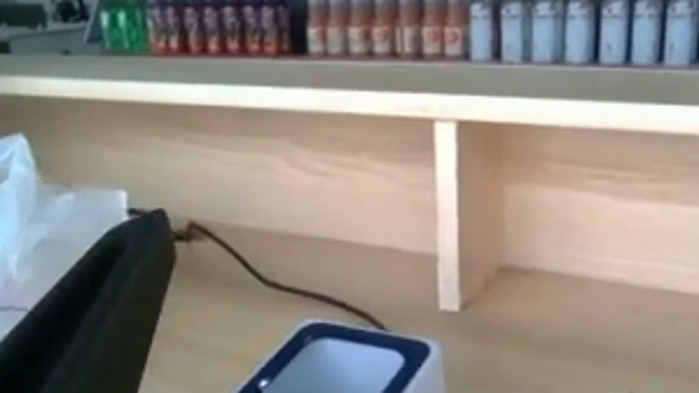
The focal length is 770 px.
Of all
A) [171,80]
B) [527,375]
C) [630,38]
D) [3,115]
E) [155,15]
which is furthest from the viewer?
[155,15]

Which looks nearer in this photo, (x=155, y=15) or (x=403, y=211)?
(x=403, y=211)

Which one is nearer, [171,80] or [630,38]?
[171,80]

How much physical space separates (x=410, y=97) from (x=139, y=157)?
15.53 inches

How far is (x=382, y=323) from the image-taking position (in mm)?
599

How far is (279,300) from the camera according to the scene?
0.649 meters

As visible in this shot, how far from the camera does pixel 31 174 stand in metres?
0.598

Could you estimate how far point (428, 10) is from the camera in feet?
6.293

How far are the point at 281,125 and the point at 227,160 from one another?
0.271 feet

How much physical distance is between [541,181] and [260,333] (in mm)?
255

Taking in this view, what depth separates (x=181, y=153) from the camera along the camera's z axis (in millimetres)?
807

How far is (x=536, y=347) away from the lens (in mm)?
547

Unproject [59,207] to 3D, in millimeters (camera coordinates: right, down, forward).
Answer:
(-208, 9, 581)

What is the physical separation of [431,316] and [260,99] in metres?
0.215

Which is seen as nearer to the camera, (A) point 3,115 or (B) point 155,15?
(A) point 3,115

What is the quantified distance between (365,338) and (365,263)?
0.272 metres

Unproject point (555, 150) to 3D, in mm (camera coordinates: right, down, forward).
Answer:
(163, -36, 600)

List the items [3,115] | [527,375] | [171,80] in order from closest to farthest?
[527,375] → [171,80] → [3,115]

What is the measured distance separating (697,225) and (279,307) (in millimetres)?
336

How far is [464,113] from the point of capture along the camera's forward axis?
534 millimetres

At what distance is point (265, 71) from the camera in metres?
0.697

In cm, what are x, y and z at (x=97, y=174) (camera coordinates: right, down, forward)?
(-27.7, -2.3, 88.8)

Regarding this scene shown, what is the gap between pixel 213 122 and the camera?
2.517ft
